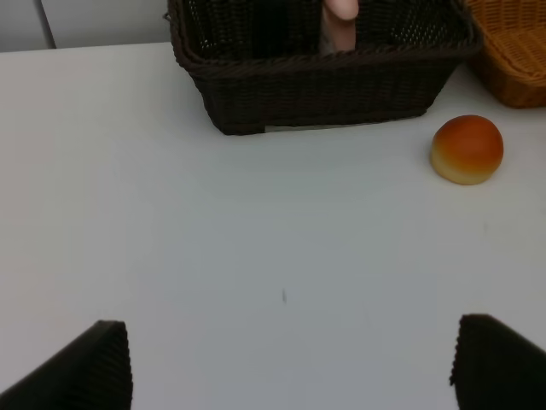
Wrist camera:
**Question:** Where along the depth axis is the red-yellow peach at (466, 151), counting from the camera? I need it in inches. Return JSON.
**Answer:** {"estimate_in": 19}

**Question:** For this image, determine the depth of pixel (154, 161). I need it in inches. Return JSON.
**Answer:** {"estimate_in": 20}

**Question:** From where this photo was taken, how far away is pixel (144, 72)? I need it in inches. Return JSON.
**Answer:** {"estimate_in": 24}

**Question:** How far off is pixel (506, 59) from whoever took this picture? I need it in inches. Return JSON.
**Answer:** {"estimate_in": 22}

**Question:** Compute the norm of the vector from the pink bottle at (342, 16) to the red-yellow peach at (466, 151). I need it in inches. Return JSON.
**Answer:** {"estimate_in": 7}

